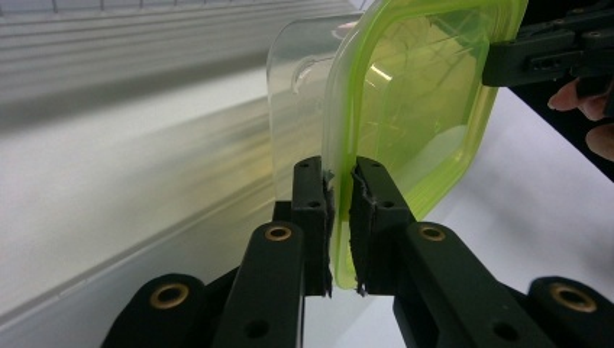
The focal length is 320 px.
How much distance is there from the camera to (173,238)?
152 mm

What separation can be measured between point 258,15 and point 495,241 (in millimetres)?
274

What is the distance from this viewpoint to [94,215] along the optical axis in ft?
0.448

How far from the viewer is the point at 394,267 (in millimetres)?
78

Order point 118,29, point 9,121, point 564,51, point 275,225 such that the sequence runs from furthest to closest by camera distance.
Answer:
point 118,29
point 564,51
point 9,121
point 275,225

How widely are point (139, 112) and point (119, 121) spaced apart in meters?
0.012

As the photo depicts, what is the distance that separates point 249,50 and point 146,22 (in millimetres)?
72

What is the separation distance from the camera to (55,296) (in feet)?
0.403

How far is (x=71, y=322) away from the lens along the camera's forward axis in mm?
125

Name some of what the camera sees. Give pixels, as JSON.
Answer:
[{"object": "green lid", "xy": [413, 109]}, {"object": "clear box wall", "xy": [301, 109]}]

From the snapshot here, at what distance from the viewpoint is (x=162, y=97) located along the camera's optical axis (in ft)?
0.606

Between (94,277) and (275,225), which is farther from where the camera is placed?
(94,277)

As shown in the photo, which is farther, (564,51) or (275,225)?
(564,51)

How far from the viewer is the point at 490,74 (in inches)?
7.07

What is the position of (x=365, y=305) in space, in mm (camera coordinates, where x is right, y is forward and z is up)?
(33, 179, -74)

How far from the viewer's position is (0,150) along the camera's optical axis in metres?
0.136

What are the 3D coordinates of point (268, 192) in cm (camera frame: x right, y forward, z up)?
(-2.2, 17.9, -1.0)

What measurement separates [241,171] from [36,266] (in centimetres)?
9.6
